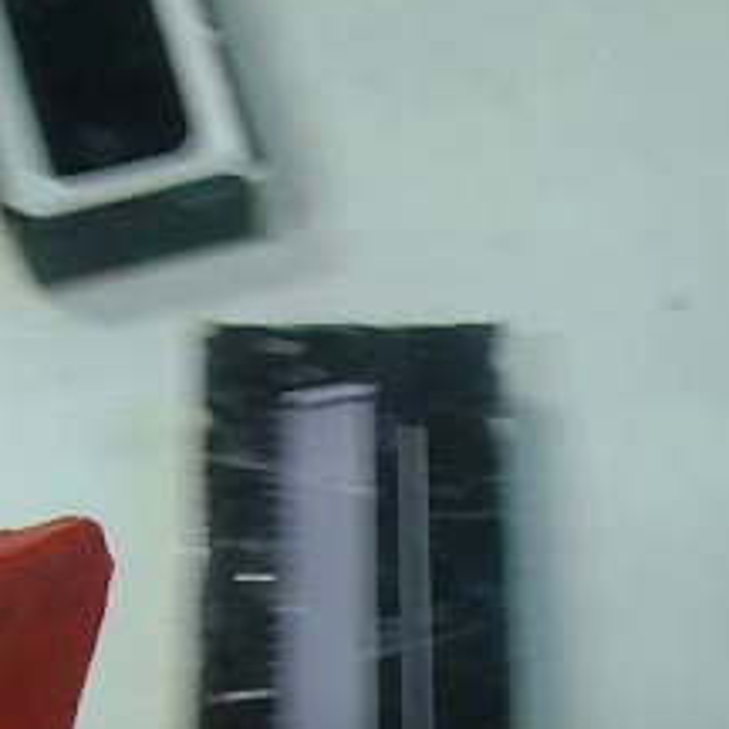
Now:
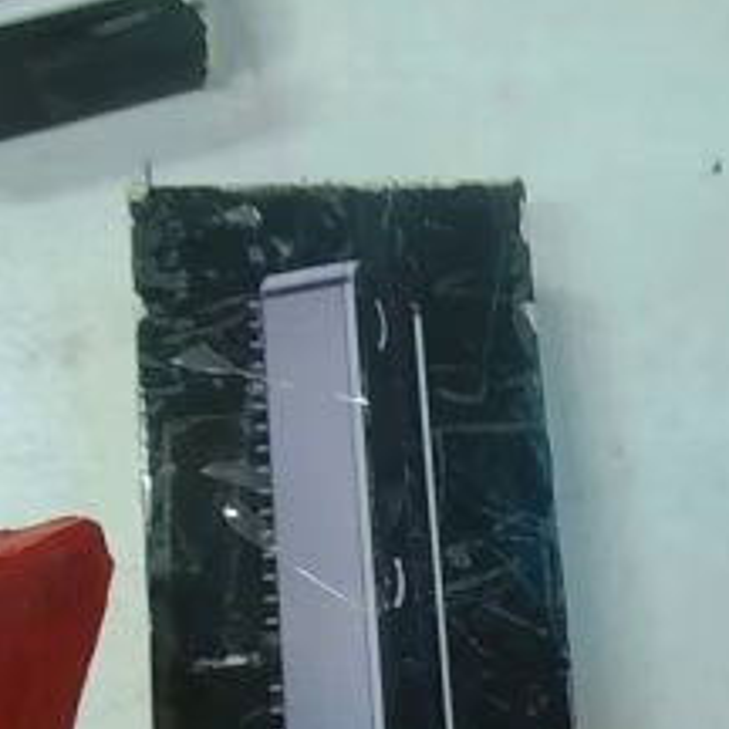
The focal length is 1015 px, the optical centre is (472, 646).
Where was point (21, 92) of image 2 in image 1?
[117, 247]
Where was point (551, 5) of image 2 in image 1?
[543, 175]
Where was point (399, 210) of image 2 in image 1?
[409, 344]
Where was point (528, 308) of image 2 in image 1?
[503, 422]
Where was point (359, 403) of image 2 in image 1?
[372, 494]
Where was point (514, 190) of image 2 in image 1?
[501, 330]
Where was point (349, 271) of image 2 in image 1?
[371, 391]
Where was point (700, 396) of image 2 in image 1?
[653, 491]
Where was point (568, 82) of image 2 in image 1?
[554, 236]
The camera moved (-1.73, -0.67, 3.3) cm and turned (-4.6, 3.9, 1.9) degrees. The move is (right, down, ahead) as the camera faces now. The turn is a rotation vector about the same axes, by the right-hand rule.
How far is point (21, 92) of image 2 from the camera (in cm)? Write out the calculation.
Same point in image 1: (117, 247)
Lens distortion: small
Corrected for the turn = (117, 247) rotated by (4.6, -3.9, -1.9) degrees = (7, 151)
Shift in y = 151 − 92 = 59 px
Pixels from centre = 151 − 646 = -495 px
Depth = (focal length × move down − pixels from centre × move ahead) ÷ shift = (1015 × (-0.67) − (-495) × 3.3) ÷ 59 = (-680.05 − (-1633.5)) ÷ 59 = 953.45 ÷ 59 = 16.2 cm
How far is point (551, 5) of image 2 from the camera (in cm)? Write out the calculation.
Same point in image 1: (543, 175)
Lens distortion: small
Corrected for the turn = (543, 175) rotated by (4.6, -3.9, -1.9) degrees = (458, 72)
Shift in x = 458 − 551 = -93 px
Pixels from centre = 458 − 472 = -14 px
Depth = (focal length × move right − pixels from centre × move ahead) ÷ shift = (1015 × (-1.73) − (-14) × 3.3) ÷ (-93) = (-1755.95 − (-46.2)) ÷ (-93) = -1709.75 ÷ (-93) = 18.4 cm
